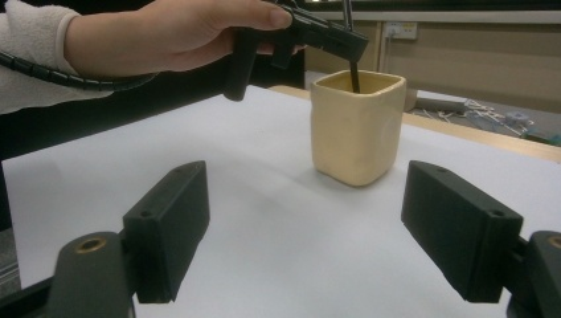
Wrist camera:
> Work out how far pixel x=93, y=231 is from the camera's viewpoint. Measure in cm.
The depth is 29.8 centimeters.
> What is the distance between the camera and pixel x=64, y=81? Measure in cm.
25.9 centimeters or so.
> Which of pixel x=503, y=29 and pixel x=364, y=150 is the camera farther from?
Pixel x=503, y=29 sits farther back.
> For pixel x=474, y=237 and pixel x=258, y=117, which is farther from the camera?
Pixel x=258, y=117 lies farther out.
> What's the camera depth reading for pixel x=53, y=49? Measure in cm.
Estimated at 25.2 centimeters.
